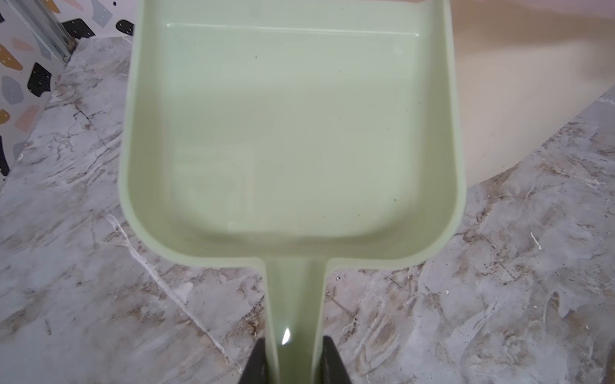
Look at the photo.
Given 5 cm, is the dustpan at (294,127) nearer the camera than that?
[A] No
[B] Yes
A
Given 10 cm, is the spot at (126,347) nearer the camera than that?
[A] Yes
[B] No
B
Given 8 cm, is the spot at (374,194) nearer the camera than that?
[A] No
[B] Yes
A
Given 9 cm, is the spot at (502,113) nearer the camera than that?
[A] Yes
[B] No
B
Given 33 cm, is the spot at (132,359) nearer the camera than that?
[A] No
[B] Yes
B
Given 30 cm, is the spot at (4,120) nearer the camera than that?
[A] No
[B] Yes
A
